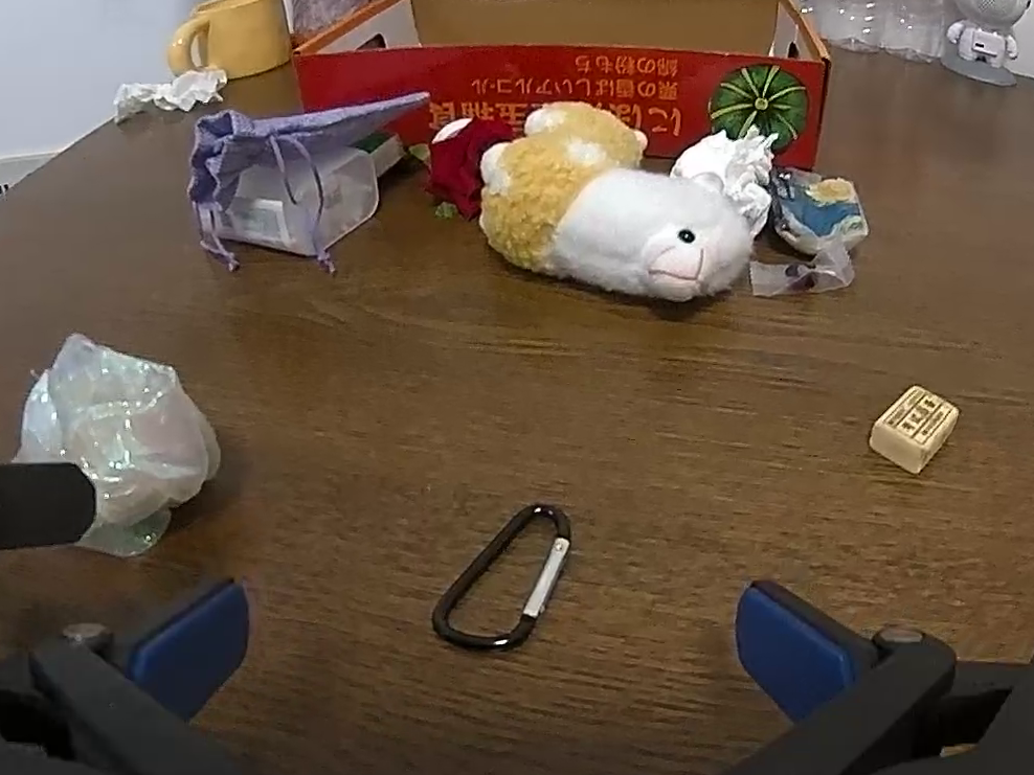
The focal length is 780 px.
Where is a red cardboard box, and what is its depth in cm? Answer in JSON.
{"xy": [681, 61], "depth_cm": 40.6}
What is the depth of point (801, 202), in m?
0.36
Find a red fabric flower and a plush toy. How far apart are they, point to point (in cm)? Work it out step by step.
Red fabric flower: pixel (454, 160), depth: about 39.9 cm
Plush toy: pixel (571, 203), depth: about 31.8 cm
Difference across the image: about 7.0 cm
Depth difference = 39.9 - 31.8 = 8.1 cm
Distance = sqrt(difference across the image^2 + depth difference^2) = sqrt(7.0^2 + 8.1^2) = 10.7 cm
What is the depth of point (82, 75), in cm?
99.7
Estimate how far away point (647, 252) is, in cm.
30.6
